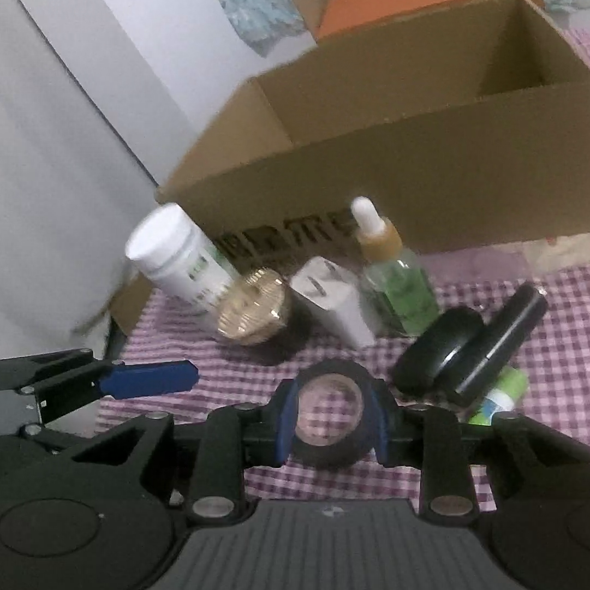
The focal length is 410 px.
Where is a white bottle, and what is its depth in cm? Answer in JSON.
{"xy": [167, 248], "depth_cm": 24.6}
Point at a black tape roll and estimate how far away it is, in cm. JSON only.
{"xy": [346, 378], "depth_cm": 23.6}
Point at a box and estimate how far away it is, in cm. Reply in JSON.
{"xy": [468, 117], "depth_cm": 18.5}
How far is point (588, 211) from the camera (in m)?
0.21
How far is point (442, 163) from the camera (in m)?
0.21
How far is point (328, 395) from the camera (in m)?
0.24
